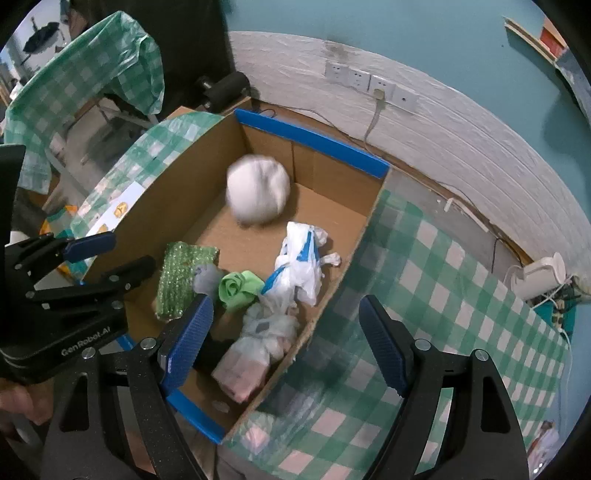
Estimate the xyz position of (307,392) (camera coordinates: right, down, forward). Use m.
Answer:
(0.025, 0.172, 0.214)

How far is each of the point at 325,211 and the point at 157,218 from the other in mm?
228

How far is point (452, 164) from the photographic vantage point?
2.014 ft

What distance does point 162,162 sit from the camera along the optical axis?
40.0cm

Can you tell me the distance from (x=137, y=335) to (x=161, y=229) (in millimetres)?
141

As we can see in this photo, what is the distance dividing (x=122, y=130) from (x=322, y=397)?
1624 millimetres

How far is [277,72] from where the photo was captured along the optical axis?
30.22 inches

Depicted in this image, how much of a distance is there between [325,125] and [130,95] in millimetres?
754

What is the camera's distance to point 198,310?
95 millimetres

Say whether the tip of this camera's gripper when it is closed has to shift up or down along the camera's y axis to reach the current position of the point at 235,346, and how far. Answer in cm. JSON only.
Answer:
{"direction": "down", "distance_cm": 6.3}

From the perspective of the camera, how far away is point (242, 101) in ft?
2.86

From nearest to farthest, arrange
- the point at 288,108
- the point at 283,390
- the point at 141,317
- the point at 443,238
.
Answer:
the point at 283,390 < the point at 141,317 < the point at 443,238 < the point at 288,108

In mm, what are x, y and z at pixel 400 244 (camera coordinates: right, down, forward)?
(153, 7, 275)

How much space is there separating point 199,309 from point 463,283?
0.34 meters

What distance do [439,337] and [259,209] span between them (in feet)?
0.97

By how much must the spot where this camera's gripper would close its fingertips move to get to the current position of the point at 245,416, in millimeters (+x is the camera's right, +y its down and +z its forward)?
(-31, 97, 2)

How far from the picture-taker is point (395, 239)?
281mm

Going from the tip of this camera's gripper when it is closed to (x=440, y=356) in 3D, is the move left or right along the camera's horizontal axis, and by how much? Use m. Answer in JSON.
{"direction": "right", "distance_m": 0.055}

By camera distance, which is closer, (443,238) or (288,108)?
(443,238)

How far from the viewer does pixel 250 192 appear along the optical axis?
0.893 ft

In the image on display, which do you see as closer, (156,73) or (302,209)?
(302,209)

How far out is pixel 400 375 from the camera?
6.1 centimetres

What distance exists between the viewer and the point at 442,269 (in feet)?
0.86

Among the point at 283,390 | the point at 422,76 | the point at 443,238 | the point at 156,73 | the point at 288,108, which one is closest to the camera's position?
the point at 283,390

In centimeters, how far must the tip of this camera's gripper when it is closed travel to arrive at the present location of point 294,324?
9.5

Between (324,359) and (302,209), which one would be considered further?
(302,209)

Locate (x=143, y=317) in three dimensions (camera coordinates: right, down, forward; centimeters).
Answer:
(-19.1, 10.6, 25.2)
